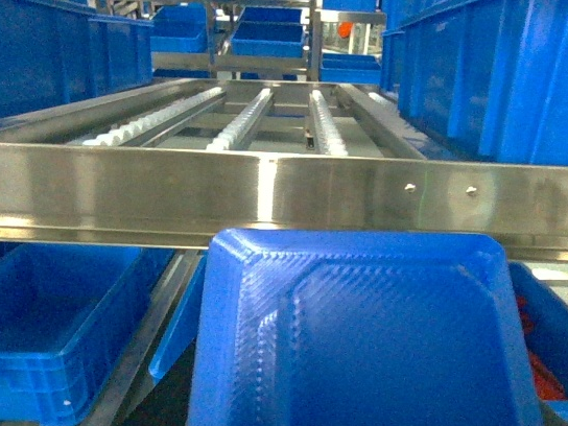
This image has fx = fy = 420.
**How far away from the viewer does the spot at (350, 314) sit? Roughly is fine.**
Approx. 7 centimetres

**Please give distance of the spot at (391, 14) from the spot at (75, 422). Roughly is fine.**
Approx. 115 centimetres

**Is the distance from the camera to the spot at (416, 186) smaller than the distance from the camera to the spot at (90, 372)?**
Yes

